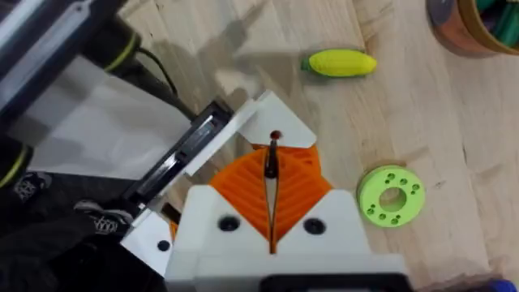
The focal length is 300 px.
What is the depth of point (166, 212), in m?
0.24
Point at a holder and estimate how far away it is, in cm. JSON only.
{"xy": [461, 29], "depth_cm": 29.3}
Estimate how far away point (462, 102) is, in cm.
38.4
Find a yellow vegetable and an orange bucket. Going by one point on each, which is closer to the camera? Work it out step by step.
Yellow vegetable: pixel (340, 62), depth ≈ 34.3 cm
Orange bucket: pixel (478, 25), depth ≈ 26.6 cm
Depths: 26.6 < 34.3
Answer: orange bucket
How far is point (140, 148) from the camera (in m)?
0.18
